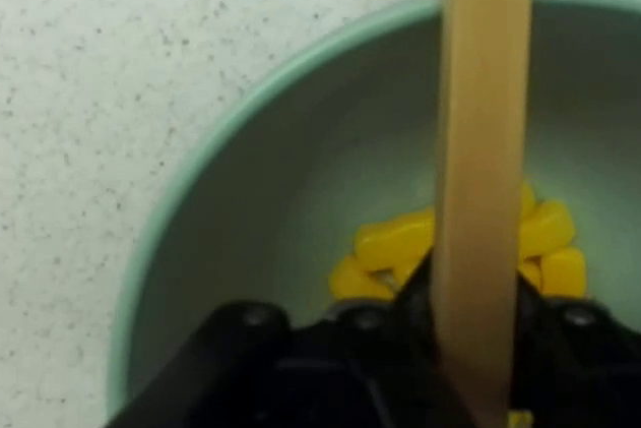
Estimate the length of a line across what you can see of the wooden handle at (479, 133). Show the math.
Physical size ~ 1.5 cm
Endpoints: (439, 132), (523, 136)
Apparent size = sqrt((523 - 439)**2 + (136 - 132)**2) = 84 px
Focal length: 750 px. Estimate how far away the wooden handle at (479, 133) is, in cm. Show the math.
Distance from the camera = focal length * physical size / apparent size = 750 * 1.5 / 84 = 13.4 cm
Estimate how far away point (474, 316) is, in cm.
13.6
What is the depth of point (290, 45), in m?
0.22
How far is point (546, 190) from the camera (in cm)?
21.3
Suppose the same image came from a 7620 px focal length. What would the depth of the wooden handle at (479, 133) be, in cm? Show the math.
Distance from the camera = focal length * physical size / apparent size = 7620 * 1.5 / 84 = 136.1 cm
